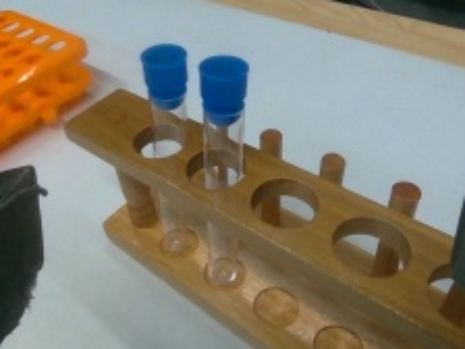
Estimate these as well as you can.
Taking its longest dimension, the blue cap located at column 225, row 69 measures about 22 mm.
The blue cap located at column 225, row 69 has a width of 14 mm.
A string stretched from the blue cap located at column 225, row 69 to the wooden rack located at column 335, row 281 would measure 73 mm.
